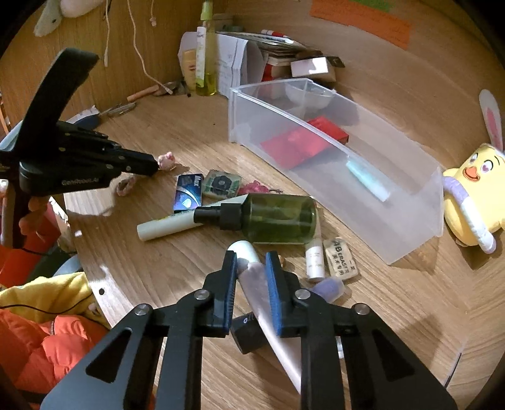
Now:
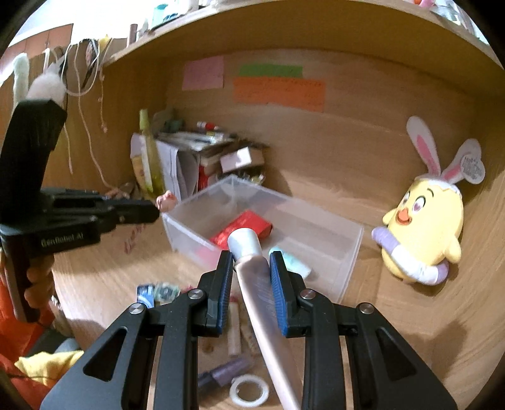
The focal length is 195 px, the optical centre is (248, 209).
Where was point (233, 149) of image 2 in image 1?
[308, 56]
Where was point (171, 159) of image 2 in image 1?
[236, 51]
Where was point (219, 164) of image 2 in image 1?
[289, 68]
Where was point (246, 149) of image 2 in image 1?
[323, 58]
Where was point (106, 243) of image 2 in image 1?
[136, 132]
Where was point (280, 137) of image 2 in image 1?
[358, 59]
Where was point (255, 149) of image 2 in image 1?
[330, 63]
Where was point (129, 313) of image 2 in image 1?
on the gripper
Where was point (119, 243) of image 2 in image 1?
[154, 132]
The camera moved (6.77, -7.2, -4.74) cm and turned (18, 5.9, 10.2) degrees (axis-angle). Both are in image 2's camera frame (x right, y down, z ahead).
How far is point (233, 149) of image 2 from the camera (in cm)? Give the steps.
Same point in image 1: (308, 56)
Lens distortion: too large to triangulate
Estimated depth ≈ 39.0 cm
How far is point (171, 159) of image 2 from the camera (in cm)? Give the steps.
Same point in image 1: (236, 51)
Lens distortion: too large to triangulate
Estimated depth ≈ 37.0 cm
